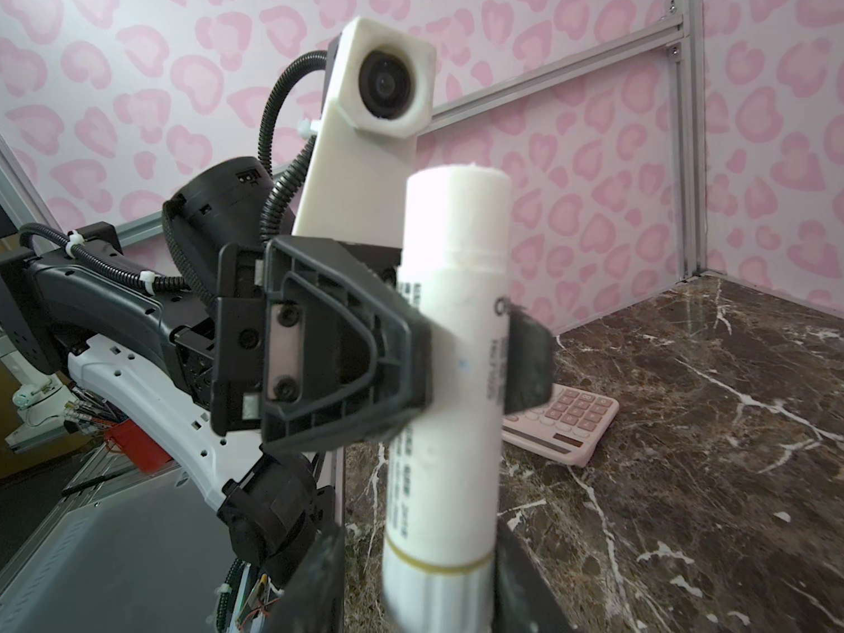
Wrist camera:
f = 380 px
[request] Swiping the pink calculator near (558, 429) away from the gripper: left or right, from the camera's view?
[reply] Right
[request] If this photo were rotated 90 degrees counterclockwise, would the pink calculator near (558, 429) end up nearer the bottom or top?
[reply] Top
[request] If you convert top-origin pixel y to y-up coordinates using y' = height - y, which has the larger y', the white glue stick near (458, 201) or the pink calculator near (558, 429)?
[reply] The white glue stick
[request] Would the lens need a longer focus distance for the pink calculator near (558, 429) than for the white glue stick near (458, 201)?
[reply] Yes
